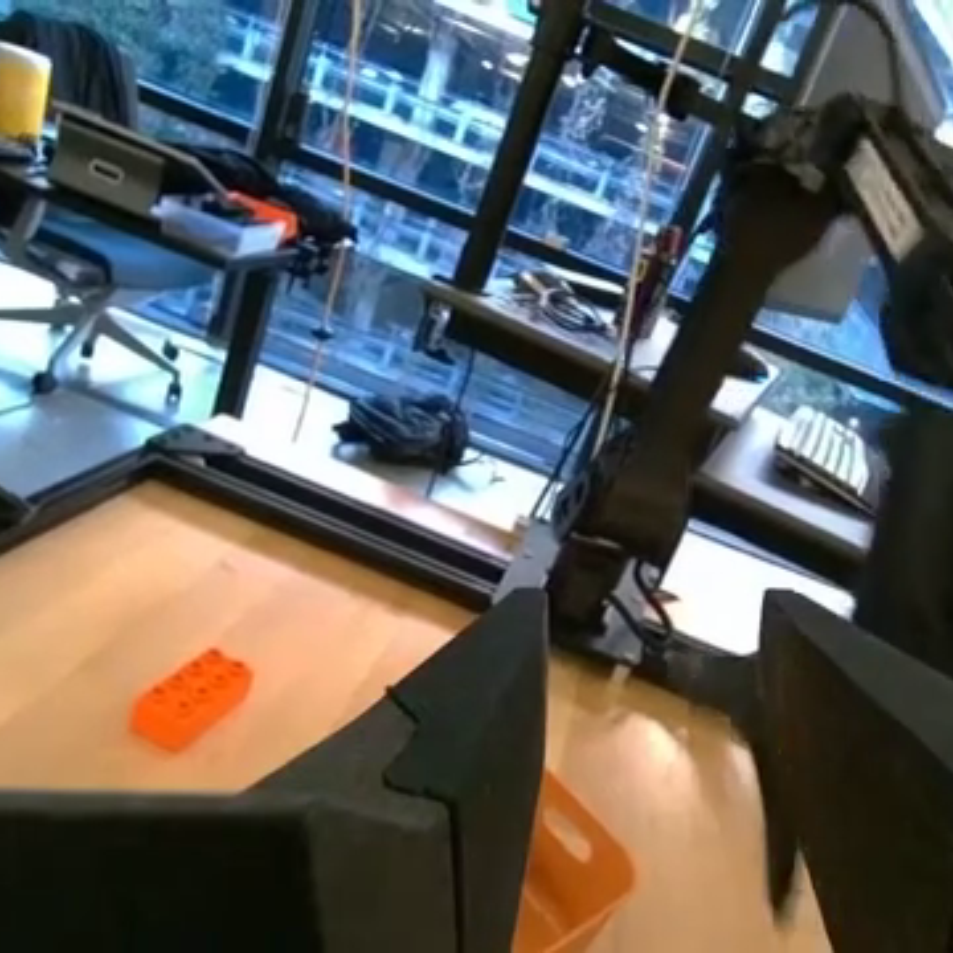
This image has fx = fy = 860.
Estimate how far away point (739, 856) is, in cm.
54.9
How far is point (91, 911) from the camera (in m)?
0.036
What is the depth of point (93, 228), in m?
2.757
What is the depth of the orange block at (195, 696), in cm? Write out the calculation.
Actual span ≈ 6.7 cm
Opposite edges: (143, 736), (241, 663)
Span in the image = sqrt((241 - 143)^2 + (736 - 663)^2) = 122 px
Distance = focal length * actual span / span in the image = 860 * 6.7 / 122 = 47.2 cm
